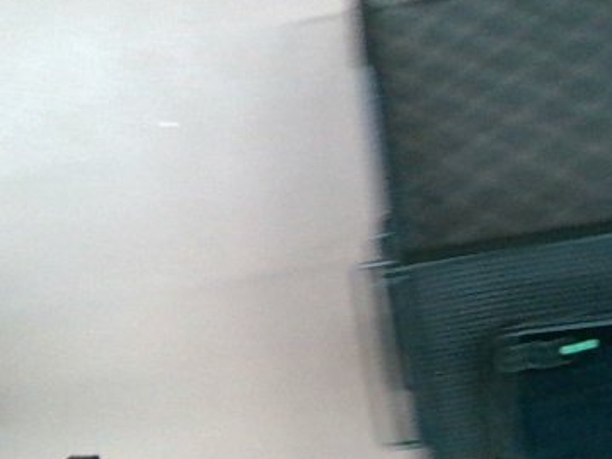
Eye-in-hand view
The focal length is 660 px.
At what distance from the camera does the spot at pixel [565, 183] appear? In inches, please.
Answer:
It's about 15.7 in away.
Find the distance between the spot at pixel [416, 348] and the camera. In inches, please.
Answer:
I'd say 11.6 in.
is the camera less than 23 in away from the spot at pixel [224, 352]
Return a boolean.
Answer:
True
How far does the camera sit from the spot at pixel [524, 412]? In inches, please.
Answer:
11.7 in.
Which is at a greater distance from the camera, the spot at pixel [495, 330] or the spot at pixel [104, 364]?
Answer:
That's the spot at pixel [104, 364].
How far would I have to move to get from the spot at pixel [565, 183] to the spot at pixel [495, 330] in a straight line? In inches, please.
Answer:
Roughly 6.0 in.
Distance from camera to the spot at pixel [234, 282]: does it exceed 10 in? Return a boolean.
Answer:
True
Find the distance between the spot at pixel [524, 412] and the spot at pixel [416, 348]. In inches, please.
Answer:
Around 2.3 in.
